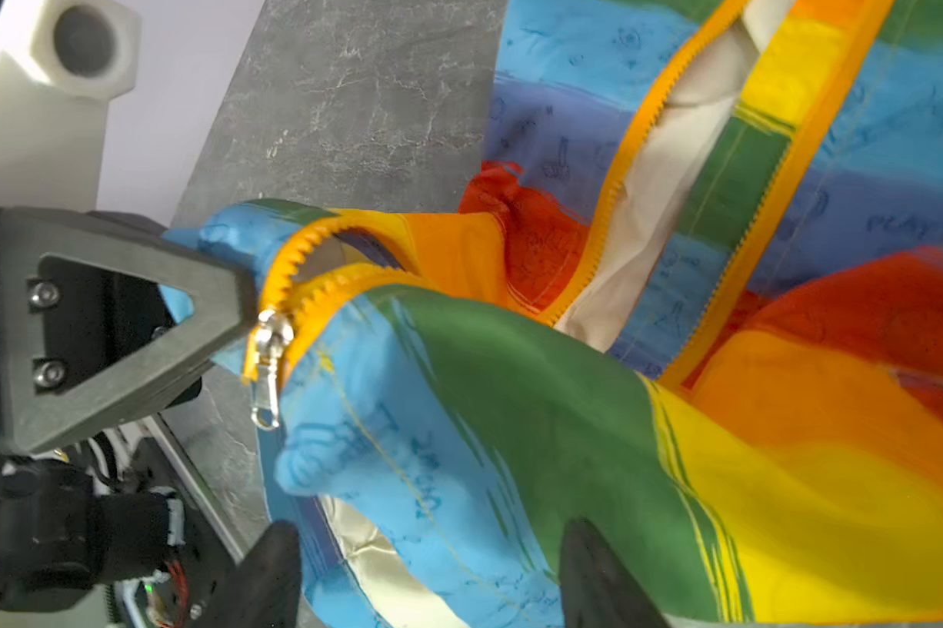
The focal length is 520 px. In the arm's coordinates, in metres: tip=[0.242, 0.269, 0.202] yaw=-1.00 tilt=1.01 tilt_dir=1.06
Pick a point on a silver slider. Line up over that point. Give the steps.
Silver slider: at (269, 352)
Going straight down, the gripper lands at: (496, 536)
Offset right in the image ≈ -0.046 m
Offset up in the image ≈ 0.039 m
Image right, in the arm's axes = (cos(yaw), sin(yaw)) = (cos(-1.00), sin(-1.00)) = (0.540, -0.841)
Image up, in the arm's axes = (-sin(yaw), cos(yaw)) = (0.841, 0.540)
Move = offset right × image right + offset up × image up = -0.046 × (0.540, -0.841) + 0.039 × (0.841, 0.540) = (0.008, 0.060) m
Target = tip + move = (0.242, 0.269) + (0.008, 0.060) = (0.250, 0.329) m
Length of the move = √(0.008² + 0.060²) = 0.061 m
Lined up before moving (within 0.02 m)? 0.061 ≥ 0.02, so no
